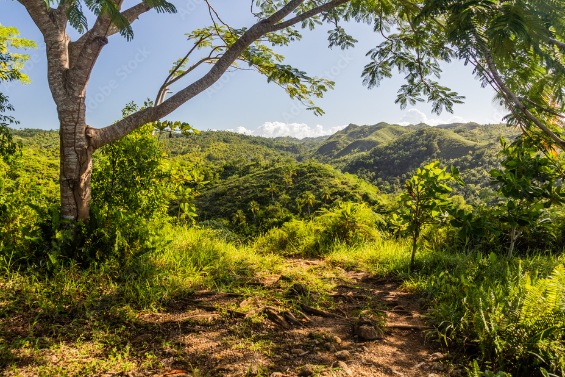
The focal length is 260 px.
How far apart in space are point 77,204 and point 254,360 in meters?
2.54

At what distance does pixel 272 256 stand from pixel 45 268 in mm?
2771

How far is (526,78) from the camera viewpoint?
105 inches

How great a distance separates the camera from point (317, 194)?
5575 centimetres

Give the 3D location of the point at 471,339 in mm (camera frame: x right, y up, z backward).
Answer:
(1346, -1077, -1928)

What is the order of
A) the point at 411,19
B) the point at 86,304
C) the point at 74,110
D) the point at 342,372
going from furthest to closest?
1. the point at 411,19
2. the point at 74,110
3. the point at 86,304
4. the point at 342,372

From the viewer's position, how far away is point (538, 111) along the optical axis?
9.77ft

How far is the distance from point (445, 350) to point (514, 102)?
7.89ft

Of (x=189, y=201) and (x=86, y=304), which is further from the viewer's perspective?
(x=189, y=201)

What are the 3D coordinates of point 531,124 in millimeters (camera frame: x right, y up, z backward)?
(2787, 714, -3010)

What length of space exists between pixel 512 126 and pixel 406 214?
175cm

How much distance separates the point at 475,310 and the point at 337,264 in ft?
6.96

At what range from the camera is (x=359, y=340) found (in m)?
2.13

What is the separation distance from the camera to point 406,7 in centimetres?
399

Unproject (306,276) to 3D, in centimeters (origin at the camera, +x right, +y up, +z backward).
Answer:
(30, -113, -339)

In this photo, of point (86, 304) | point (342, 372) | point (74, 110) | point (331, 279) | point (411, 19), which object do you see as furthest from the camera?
point (411, 19)

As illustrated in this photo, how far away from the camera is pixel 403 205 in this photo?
3.83 meters

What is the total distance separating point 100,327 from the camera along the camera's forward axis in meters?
2.13

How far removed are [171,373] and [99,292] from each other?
1310 mm

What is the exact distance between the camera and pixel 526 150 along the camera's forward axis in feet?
10.4

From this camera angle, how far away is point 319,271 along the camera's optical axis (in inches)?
149

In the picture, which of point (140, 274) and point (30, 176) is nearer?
point (140, 274)

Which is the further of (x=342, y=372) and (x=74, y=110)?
(x=74, y=110)
